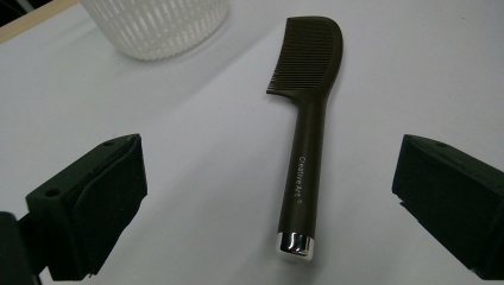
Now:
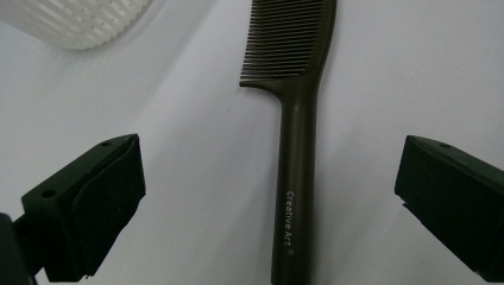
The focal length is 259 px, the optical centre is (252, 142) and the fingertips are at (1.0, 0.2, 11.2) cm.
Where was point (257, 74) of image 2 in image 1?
[280, 84]
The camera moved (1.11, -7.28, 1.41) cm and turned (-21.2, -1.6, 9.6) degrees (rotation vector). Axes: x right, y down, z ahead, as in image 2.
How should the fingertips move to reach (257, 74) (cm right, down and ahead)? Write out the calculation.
Same point in image 1: (280, 84)
Lens distortion: small
Without the rotation = (280, 84) rotated by (21.2, 1.6, -9.6) degrees = (272, -37)
Parallax in y = -37 - 74 = -111 px
Pixels from centre = -37 - 142 = -179 px
Depth = (focal length * move down - pixels from centre * move ahead) / parallax = (259 * (-7.28) - (-179) * 1.41) / (-111) = (-1885.52 - (-252.39)) / (-111) = -1633.13 / (-111) = 14.7 cm
Right of the camera = (x - centre x) * depth / focal length = (257 - 252) * 14.7 / 259 = 0.3 cm
Down from the camera = (y - centre y) * depth / focal length = (74 - 142) * 14.7 / 259 = -3.9 cm
From the fingertips = (right, down, depth) - fingertips = (0.3, -3.9, 14.7) - (1.0, 0.2, 11.2) = (-0.7, -4.1, 3.5) cm
If I closed now, would that point be between the fingertips? no
